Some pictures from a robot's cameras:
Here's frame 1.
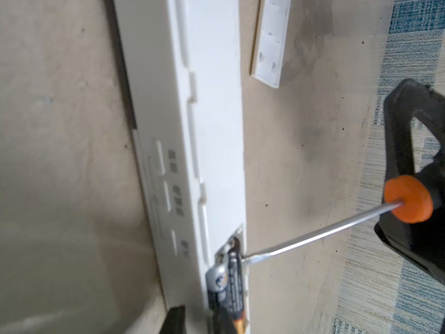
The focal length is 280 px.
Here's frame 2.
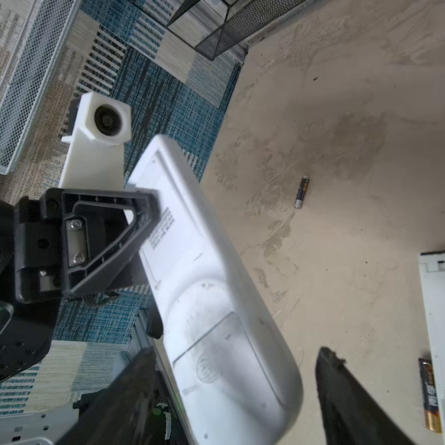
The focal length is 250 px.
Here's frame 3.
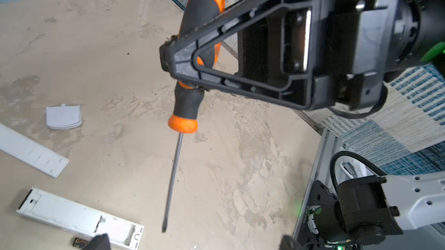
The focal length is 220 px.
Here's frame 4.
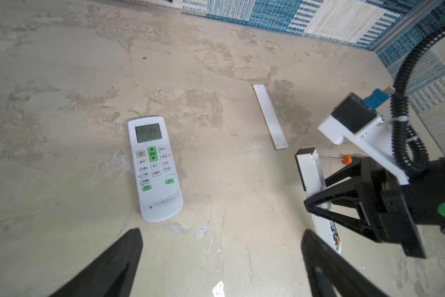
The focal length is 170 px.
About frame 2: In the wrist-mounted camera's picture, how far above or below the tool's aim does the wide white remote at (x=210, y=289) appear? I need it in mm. 14 mm up
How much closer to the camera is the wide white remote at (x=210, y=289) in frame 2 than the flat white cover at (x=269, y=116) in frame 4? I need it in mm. 251 mm
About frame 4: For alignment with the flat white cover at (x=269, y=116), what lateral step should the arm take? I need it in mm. 111 mm to the right
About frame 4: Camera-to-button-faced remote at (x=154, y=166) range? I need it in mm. 238 mm
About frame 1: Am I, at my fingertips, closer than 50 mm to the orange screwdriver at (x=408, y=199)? no
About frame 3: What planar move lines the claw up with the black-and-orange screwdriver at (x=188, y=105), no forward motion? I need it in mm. 1 mm to the left; 38 mm up
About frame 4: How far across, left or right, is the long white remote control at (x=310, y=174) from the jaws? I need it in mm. 125 mm to the right
